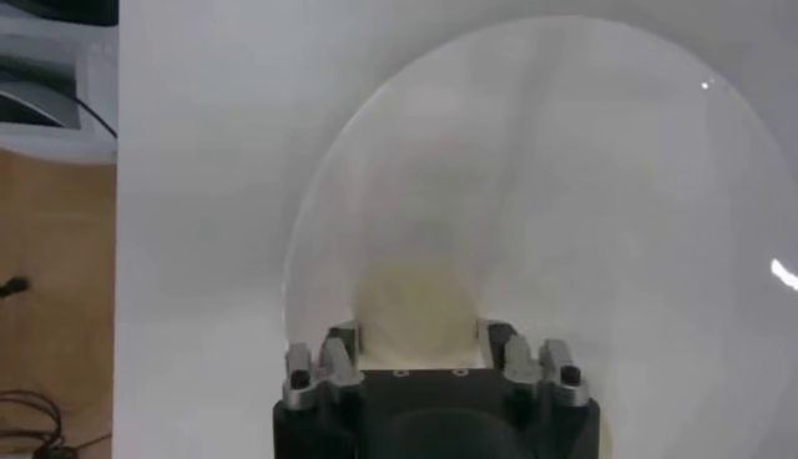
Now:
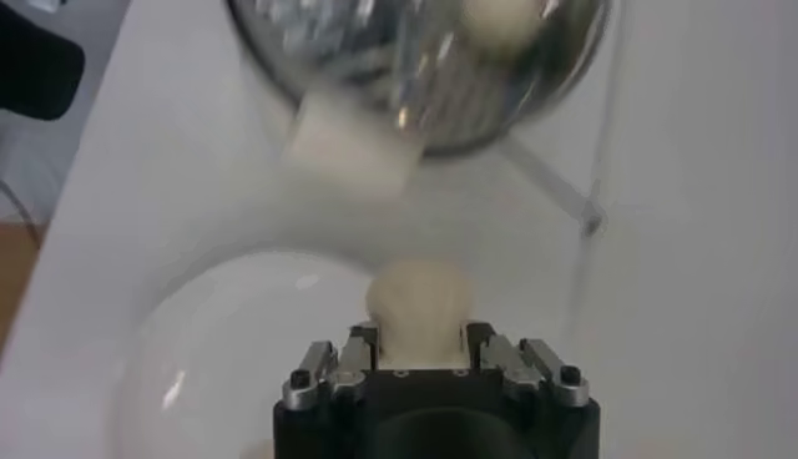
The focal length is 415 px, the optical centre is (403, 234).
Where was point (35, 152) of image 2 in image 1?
[114, 72]
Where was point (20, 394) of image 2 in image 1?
[161, 332]
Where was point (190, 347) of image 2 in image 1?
[385, 231]
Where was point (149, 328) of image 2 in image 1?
[317, 206]
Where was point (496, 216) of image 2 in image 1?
out of view
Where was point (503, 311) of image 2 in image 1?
out of view
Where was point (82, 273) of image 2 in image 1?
[192, 132]
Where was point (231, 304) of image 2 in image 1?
[437, 149]
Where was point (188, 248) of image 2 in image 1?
[345, 63]
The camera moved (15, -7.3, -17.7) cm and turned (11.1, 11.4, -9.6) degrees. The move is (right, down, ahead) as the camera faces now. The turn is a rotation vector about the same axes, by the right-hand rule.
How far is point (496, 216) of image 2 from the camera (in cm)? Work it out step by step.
Match in image 1: out of view, so can't triangulate
Depth by eye: about 52.5 cm
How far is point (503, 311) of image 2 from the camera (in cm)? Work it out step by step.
Match in image 1: out of view, so can't triangulate
Depth by eye: about 51.8 cm
